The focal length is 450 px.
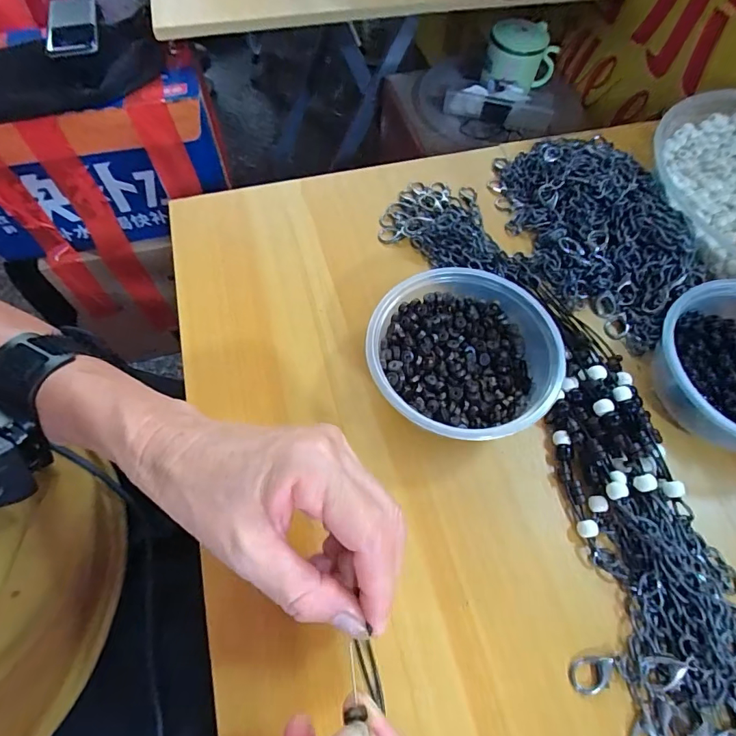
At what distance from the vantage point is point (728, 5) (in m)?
0.462

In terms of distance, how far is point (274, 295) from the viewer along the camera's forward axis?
0.330 m

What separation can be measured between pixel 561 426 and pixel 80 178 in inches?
24.31

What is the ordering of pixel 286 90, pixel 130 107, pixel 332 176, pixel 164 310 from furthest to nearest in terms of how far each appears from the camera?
pixel 286 90 → pixel 164 310 → pixel 130 107 → pixel 332 176

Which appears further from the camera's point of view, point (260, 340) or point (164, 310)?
point (164, 310)

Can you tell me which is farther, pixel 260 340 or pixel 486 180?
pixel 486 180

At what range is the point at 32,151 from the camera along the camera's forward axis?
0.511 m

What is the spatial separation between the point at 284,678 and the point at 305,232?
29.8 cm

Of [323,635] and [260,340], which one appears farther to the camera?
[260,340]

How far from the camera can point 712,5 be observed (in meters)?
0.474

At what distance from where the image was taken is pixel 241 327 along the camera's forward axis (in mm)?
317

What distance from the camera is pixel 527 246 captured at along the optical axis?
358 mm

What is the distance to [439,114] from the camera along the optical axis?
669mm

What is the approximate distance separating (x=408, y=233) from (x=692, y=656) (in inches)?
12.16

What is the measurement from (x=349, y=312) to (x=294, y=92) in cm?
121.5

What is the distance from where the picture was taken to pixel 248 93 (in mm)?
1267

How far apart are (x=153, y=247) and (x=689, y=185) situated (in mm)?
660

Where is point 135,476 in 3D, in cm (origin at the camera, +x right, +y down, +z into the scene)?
(-10.4, 4.9, 20.1)

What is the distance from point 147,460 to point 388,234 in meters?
0.248

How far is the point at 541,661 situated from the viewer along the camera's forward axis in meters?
0.225

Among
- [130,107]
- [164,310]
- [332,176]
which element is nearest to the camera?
[332,176]

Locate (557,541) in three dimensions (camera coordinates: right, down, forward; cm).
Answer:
(10.8, 9.9, 25.4)

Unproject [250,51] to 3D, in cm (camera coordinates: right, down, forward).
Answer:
(-31.9, -85.5, 120.8)
